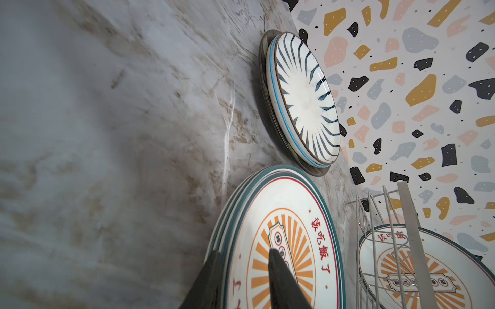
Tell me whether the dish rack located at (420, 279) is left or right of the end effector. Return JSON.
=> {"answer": "right"}
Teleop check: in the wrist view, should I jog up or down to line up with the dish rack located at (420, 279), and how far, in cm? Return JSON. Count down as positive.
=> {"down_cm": 13.4}
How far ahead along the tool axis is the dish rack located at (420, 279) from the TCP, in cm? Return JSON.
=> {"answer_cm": 7.0}
